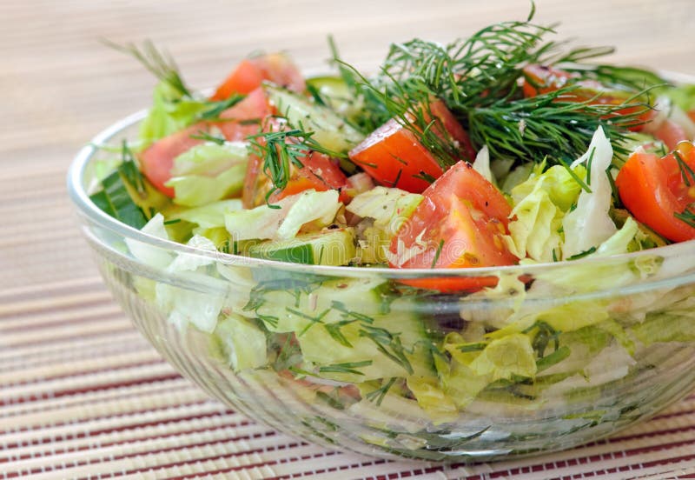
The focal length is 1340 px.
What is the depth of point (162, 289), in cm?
41.4
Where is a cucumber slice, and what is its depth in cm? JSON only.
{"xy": [310, 248], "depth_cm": 40.0}
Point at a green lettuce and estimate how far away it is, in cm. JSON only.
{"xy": [592, 202], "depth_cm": 39.9}
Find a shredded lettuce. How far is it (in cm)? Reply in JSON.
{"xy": [188, 296], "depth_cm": 40.7}
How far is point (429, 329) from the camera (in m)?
0.38
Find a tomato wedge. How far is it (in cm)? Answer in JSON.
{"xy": [455, 231], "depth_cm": 38.8}
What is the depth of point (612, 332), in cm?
38.3
